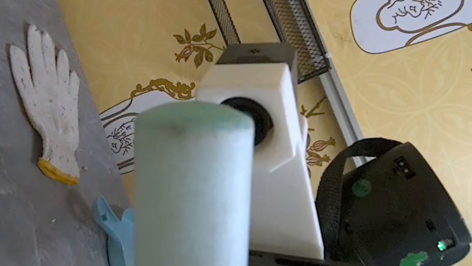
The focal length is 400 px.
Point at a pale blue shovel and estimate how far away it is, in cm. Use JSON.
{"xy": [120, 226], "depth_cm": 57.4}
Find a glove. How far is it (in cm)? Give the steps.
Location: (44, 77)
Edges: (31, 26), (76, 183)
Size in pixels = sqrt((76 - 31)**2 + (183 - 26)**2) = 163 px
Physical size ~ 22.9 cm
Distance = focal length * physical size / size in pixels = 400 * 22.9 / 163 = 56.2 cm
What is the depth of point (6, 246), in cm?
39.6
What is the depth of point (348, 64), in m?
0.692
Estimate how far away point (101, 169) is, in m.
0.654
